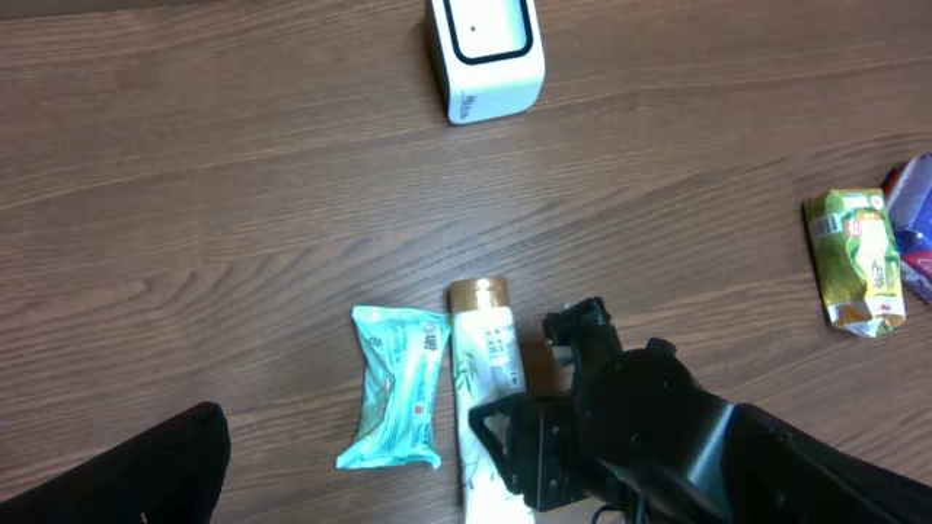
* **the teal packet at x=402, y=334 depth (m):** 0.38
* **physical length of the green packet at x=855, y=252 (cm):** 14
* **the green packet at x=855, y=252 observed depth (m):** 0.45
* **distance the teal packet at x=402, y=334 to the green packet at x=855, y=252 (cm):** 43
